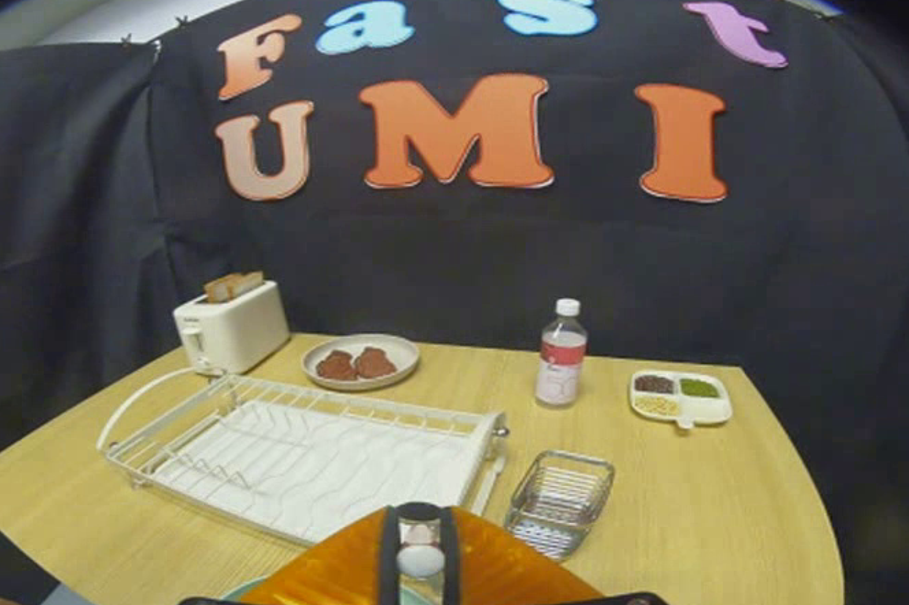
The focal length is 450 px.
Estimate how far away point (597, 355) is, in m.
0.774
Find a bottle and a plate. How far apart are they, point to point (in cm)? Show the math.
Bottle: at (561, 338), depth ≈ 55.8 cm
Plate: at (403, 352), depth ≈ 78.7 cm
Gap in the image plane ≈ 20.9 cm
Depth gap = 78.7 - 55.8 = 22.9 cm
Distance = √(gap in the image plane² + depth gap²) = √(20.9² + 22.9²) = 31.0 cm
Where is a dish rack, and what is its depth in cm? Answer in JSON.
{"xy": [281, 455], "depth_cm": 54.6}
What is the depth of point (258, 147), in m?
0.817
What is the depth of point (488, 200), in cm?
71.7
